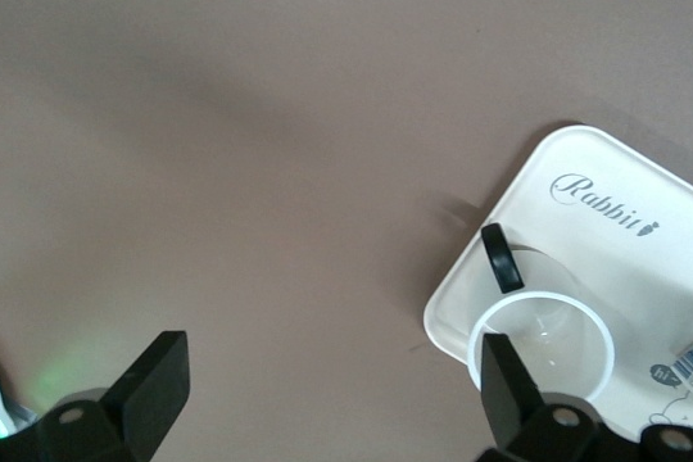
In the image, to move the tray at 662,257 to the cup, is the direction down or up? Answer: down
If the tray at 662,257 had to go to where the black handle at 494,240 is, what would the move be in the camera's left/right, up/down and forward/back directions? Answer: 5.7 inches left, 0.8 inches up, 1.8 inches back
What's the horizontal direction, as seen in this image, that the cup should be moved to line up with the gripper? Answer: left
